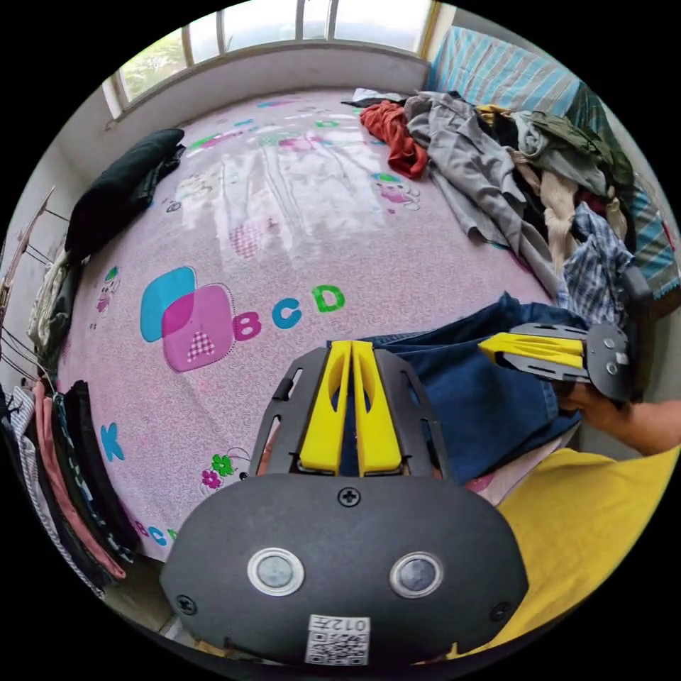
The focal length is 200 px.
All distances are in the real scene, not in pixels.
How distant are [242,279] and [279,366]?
0.463 ft

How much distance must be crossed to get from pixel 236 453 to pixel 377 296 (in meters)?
0.28

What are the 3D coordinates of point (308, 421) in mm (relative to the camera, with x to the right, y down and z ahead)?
(-13, 30, 75)

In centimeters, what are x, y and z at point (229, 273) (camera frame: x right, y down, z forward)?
(-17.0, -11.0, 26.3)

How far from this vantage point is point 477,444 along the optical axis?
198 mm

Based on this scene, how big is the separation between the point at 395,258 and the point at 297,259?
146mm

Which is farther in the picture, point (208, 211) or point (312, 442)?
point (208, 211)

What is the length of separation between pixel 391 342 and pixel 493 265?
287mm

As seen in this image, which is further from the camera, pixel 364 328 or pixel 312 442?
pixel 364 328

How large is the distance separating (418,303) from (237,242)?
30.2 cm

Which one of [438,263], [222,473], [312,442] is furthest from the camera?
[438,263]

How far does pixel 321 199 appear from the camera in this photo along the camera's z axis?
12.13 inches

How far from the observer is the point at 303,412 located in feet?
0.26

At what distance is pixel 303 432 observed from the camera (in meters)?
0.07

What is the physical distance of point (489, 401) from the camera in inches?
8.36

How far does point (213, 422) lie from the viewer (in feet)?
0.70

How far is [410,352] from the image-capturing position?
216 mm

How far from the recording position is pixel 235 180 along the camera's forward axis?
33.1cm

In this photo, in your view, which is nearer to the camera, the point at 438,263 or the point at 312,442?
the point at 312,442

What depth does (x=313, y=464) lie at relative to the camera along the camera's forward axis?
61mm

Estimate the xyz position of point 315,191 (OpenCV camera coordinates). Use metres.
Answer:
(-0.052, -0.298, 0.316)

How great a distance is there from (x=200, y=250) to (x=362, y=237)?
280mm

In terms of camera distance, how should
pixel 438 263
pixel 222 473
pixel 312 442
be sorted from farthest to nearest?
pixel 438 263 > pixel 222 473 > pixel 312 442
